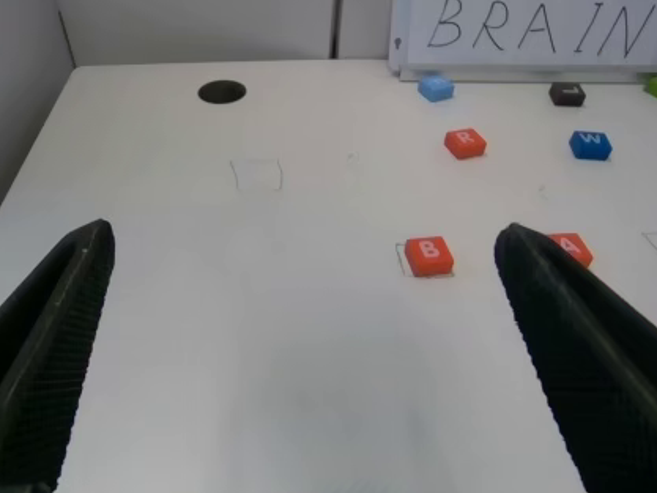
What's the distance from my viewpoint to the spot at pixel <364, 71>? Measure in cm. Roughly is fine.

The depth is 67 cm.

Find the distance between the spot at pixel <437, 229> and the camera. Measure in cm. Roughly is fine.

The spot at pixel <437, 229> sits about 46 cm away.

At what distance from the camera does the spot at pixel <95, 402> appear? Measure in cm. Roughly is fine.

Around 31 cm.

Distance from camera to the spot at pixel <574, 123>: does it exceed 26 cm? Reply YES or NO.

YES

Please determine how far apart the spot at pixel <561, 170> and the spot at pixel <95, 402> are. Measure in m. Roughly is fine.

Looks like 0.47 m.

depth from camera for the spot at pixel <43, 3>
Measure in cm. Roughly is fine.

I'd say 61 cm.

